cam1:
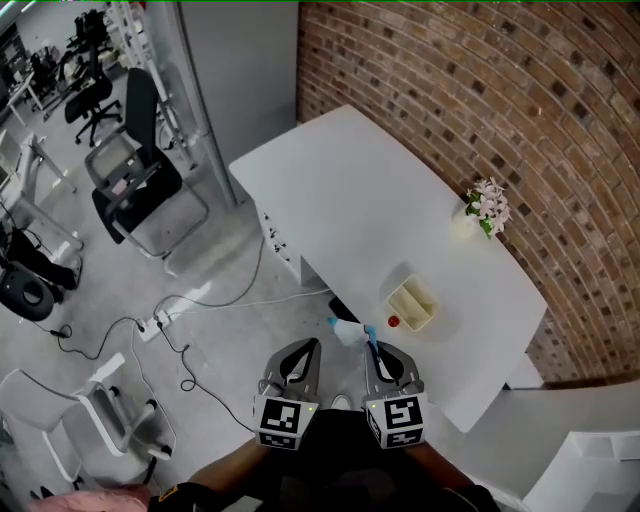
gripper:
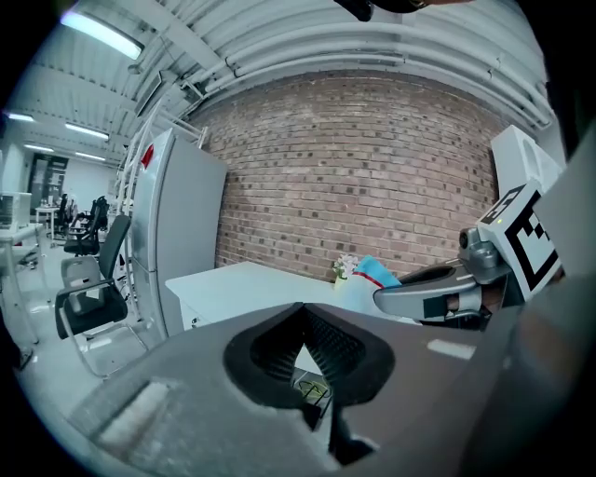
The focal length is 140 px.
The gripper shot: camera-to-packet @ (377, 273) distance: 0.144 m
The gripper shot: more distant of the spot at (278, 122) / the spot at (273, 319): the spot at (278, 122)
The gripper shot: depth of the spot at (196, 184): 0.785 m
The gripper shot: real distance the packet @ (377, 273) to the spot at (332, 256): 0.697 m
